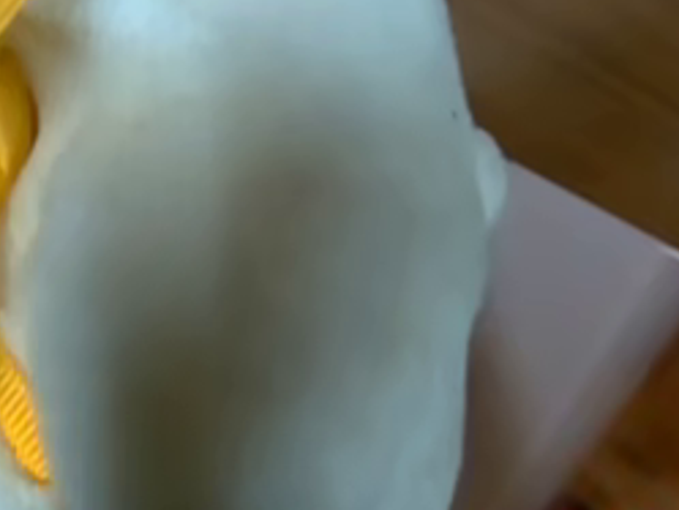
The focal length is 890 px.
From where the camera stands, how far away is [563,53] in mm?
306

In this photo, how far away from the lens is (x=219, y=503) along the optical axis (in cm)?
7.7

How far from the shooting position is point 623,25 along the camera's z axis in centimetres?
31.1

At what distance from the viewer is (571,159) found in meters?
0.324

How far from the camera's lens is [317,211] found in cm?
8.2

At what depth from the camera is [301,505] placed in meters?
0.081

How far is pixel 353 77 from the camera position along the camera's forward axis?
0.082m

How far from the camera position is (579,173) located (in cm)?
32.8

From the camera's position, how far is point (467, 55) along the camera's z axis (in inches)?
11.54
